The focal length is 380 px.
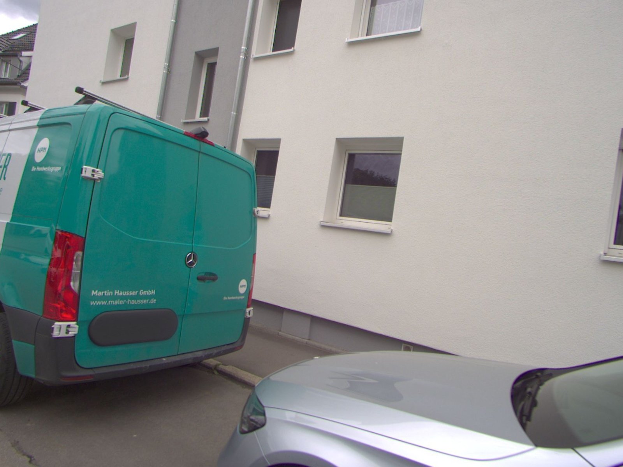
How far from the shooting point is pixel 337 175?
5.99 metres

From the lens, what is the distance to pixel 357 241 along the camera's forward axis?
549 cm

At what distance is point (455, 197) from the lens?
4.85 meters

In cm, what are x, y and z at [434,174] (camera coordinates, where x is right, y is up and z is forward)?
(161, 75, 499)

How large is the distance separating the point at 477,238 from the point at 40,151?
4454 millimetres

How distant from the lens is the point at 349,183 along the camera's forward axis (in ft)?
20.8

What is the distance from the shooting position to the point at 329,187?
5836 mm

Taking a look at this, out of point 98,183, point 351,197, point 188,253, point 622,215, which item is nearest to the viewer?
point 98,183

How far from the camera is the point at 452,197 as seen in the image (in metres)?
4.86

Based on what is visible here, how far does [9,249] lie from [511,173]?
4950mm

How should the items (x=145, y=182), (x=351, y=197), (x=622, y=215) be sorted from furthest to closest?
1. (x=351, y=197)
2. (x=622, y=215)
3. (x=145, y=182)

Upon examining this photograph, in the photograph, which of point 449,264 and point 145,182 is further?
point 449,264

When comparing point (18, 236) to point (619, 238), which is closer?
point (18, 236)

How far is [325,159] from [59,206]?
12.8 ft

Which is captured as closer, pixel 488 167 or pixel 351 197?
pixel 488 167

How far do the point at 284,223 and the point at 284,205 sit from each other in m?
0.30

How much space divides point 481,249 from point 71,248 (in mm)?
4162

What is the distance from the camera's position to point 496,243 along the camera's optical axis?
14.8 ft

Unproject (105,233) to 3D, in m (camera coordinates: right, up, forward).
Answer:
(-1.42, 0.00, 2.68)

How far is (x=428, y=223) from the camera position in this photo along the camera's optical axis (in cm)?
498

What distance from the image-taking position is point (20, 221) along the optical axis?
294cm

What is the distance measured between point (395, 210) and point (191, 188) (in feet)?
9.50

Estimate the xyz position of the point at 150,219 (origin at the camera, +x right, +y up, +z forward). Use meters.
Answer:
(-1.22, 0.10, 2.94)
